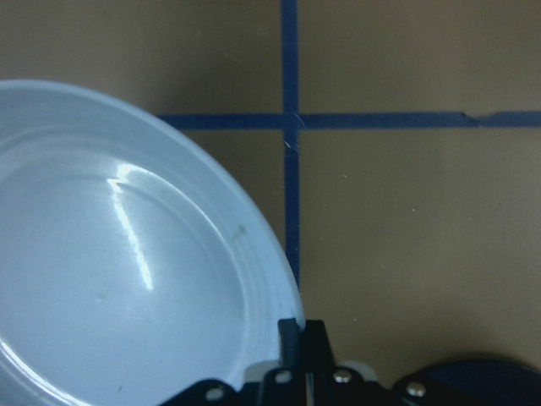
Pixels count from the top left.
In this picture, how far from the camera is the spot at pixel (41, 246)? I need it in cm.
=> 18.1 cm, roughly.
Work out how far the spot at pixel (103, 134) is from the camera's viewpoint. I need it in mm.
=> Looks like 162 mm.
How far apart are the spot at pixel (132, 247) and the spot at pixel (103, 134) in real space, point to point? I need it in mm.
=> Close to 52 mm.
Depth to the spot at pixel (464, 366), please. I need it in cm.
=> 27.6 cm or so.
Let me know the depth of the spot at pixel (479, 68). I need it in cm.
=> I'd say 22.8 cm.
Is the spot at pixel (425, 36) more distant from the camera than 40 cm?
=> No
